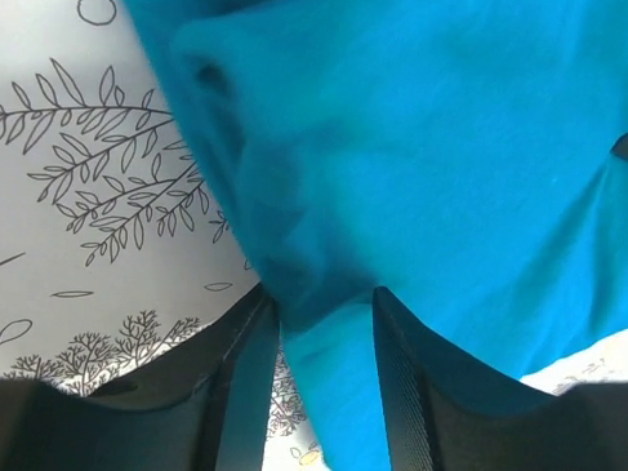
The distance from the camera to the point at (454, 355) is 9.0 cm.
Between the point at (462, 390) and the point at (384, 305), the lens is nearest to the point at (462, 390).
Between the point at (462, 390) and the point at (292, 198), the distance is 6.6 cm.
The point at (454, 355) and the point at (176, 182) sit about 7.1 cm from each other.
The z-distance from the camera to the point at (292, 198) is 12.3 cm.
Seen from the camera, the point at (164, 17) lies at a depth of 9.5 cm.
